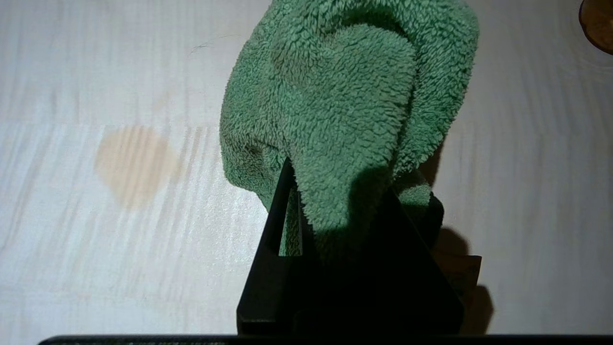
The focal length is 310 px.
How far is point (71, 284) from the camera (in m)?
0.234
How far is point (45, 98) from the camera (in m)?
0.268
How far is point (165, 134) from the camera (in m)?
0.248
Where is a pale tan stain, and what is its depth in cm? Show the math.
Pixel: (134, 163)
Edges: (106, 184), (166, 139)
Size in the image = sqrt((166 - 106)**2 + (184 - 139)**2) = 75 px
Actual size ~ 6.0 cm
Distance = focal length * actual size / size in the image = 310 * 6.0 / 75 = 24.8 cm
